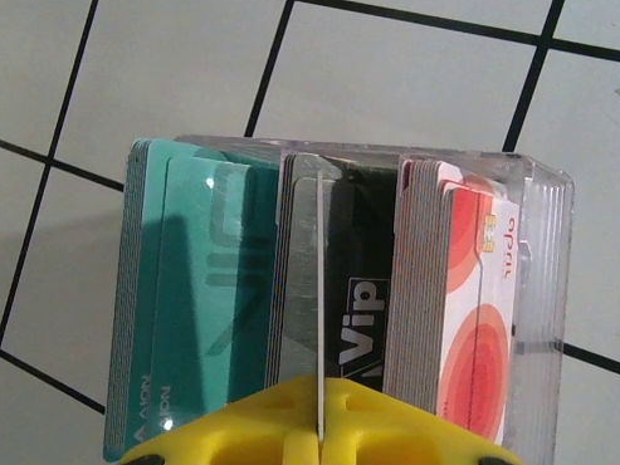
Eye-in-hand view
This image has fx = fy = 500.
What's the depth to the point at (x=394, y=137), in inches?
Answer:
Around 7.5 inches.
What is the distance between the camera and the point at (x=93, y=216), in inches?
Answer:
Around 9.1 inches.
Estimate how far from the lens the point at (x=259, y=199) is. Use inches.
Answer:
Around 5.7 inches.
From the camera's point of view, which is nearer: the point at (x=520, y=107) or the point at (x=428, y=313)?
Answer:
The point at (x=428, y=313).
